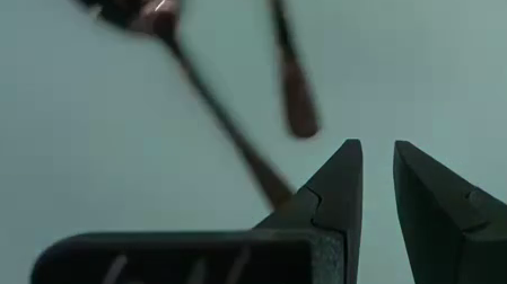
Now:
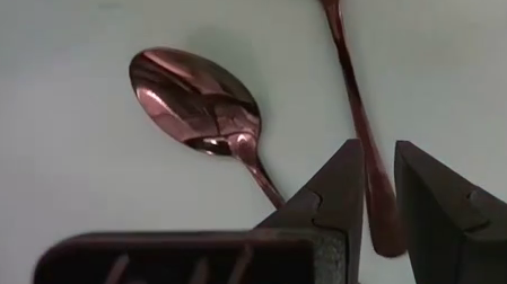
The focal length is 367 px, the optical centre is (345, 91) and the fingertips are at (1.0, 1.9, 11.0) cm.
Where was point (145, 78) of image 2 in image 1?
out of view
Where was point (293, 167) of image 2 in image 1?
[213, 52]
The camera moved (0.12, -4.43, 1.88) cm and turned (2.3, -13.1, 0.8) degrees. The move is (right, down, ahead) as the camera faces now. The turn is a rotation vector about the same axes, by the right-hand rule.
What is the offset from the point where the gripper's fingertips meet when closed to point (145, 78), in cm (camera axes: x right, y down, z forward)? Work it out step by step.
Match in image 1: out of view, so can't triangulate
Depth ≈ 13.0 cm
Right of the camera = (x − centre x) × depth / focal length = (145 − 345) × 13.0 / 367 = -7.1 cm
Down from the camera = (y − centre y) × depth / focal length = (78 − 91) × 13.0 / 367 = -0.5 cm
Offset = (right, down, depth) − fingertips = (-7.1, -0.5, 13.0) − (1.0, 1.9, 11.0) = (-8.1, -2.4, 2.0) cm
Would closing now pinch that exact spot? no
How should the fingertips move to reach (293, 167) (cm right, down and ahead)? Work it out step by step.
Match in image 1: (213, 52)
Lens distortion: small
Without the rotation = (213, 52) rotated by (-2.3, 13.1, -0.8) degrees = (302, 70)
Disparity in y = 70 − 167 = -97 px
Pixels from centre = 70 − 91 = -21 px
Depth = (focal length × move down − pixels from centre × move ahead) / disparity = (367 × (-4.43) − (-21) × 1.88) / (-97) = (-1625.81 − (-39.48)) / (-97) = -1586.33 / (-97) = 16.4 cm
Right of the camera = (x − centre x) × depth / focal length = (293 − 345) × 16.4 / 367 = -2.3 cm
Down from the camera = (y − centre y) × depth / focal length = (167 − 91) × 16.4 / 367 = 3.4 cm
Offset = (right, down, depth) − fingertips = (-2.3, 3.4, 16.4) − (1.0, 1.9, 11.0) = (-3.3, 1.5, 5.4) cm
Would closing now pinch that exact spot? no
